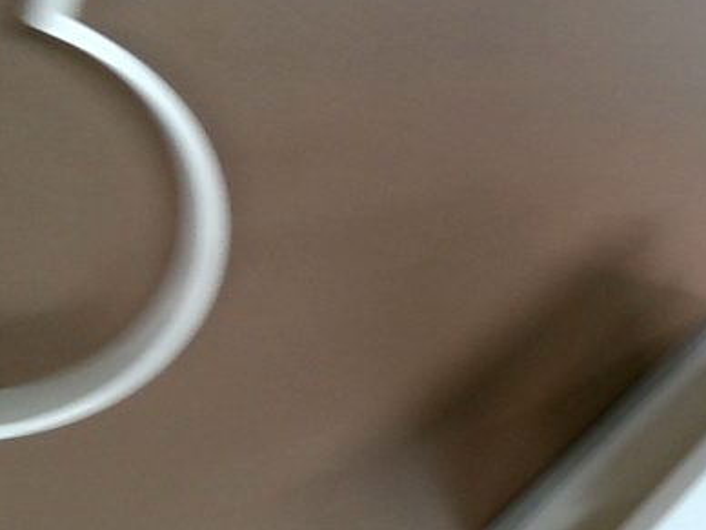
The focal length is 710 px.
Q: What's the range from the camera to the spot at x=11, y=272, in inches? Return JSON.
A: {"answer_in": 11.0}
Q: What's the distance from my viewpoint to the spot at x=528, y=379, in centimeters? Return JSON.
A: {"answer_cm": 45.1}
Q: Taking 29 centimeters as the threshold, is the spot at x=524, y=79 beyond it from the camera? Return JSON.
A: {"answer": true}
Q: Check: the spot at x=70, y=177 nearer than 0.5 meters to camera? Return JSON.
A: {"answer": true}
